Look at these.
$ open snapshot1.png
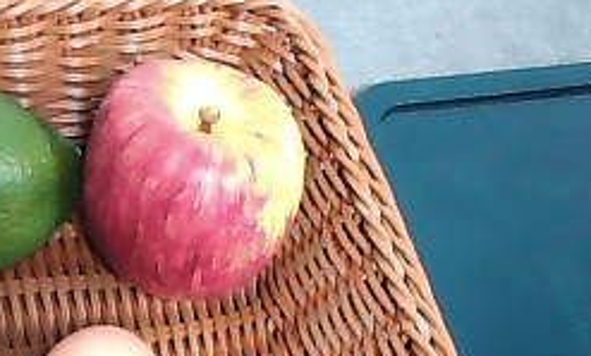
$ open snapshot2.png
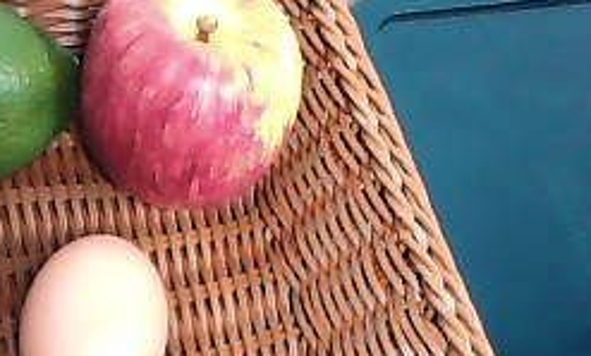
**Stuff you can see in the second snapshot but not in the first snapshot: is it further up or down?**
down

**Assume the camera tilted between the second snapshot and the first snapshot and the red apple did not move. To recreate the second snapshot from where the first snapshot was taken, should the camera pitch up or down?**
down

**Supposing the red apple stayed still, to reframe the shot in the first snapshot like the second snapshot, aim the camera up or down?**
down

